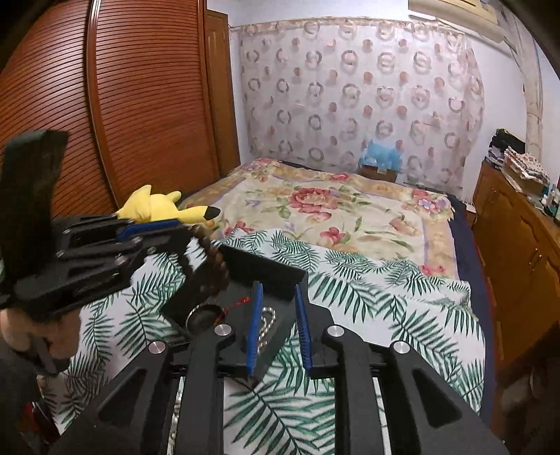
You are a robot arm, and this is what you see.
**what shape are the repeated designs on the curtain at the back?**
many of them are ring shaped.

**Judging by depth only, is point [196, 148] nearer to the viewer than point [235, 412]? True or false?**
False

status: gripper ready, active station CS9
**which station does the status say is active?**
the active station is CS9.

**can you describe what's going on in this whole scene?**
it's a bedroom with a bed covered in a floral spread and a leafy green and white cloth, with a dark open box holding some jewelry-like items on top. a black gripper reaches in from the bottom, and a hand at the left holds another black device near the box. there's a wooden slatted wardrobe on the left and a patterned curtain at the back.

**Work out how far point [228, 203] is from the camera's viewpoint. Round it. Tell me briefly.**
The distance between the lens and point [228, 203] is 40 in.

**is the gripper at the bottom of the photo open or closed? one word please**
open

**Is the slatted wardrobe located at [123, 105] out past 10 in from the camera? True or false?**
True

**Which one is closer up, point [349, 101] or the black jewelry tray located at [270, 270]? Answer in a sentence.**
Between point [349, 101] and the black jewelry tray located at [270, 270], the one that comes first in depth is the black jewelry tray located at [270, 270].

